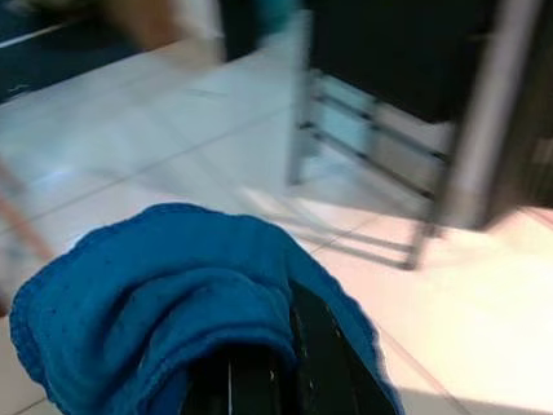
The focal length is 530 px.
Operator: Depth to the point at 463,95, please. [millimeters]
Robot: 920 millimeters from the camera.
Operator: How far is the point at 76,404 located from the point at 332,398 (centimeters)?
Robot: I get 4.8 centimeters.
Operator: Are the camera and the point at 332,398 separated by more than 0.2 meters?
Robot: no
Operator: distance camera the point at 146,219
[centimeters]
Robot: Depth: 10.9 centimeters.
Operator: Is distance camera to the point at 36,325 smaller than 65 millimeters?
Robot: no
